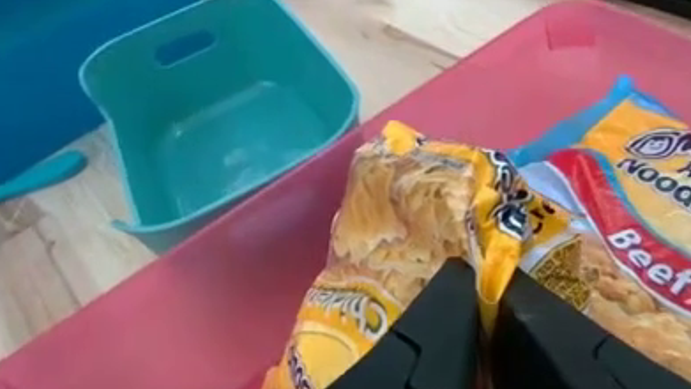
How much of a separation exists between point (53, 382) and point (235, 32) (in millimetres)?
207

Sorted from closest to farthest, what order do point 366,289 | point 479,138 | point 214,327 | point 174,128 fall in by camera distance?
point 366,289 < point 214,327 < point 479,138 < point 174,128

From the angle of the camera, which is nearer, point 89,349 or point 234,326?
point 89,349

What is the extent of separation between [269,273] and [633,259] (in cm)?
12.3

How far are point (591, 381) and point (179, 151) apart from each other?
0.302 m

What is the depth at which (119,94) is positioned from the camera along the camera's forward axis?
0.319 metres

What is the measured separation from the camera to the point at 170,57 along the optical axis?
331mm

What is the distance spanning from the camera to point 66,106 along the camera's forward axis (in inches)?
14.28

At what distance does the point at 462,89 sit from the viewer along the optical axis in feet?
0.722

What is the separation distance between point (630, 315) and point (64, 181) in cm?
31.5

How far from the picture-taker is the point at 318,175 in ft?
0.680

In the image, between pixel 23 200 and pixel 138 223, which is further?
pixel 23 200

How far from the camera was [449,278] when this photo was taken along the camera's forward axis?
94 mm

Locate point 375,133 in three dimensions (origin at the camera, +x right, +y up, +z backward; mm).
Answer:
(11, 22, -210)

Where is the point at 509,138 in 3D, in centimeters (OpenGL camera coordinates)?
(7.0, 2.4, -23.9)

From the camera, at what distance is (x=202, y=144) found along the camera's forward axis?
0.334 meters

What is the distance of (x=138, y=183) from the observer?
0.282 m

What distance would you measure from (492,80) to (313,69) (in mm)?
97

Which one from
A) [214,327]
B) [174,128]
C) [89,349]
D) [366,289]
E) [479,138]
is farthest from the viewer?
[174,128]

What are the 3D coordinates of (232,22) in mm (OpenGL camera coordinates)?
(-61, 95, -327)

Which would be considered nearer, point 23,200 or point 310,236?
point 310,236

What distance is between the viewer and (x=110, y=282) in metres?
0.287

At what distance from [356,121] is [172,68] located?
15.0cm
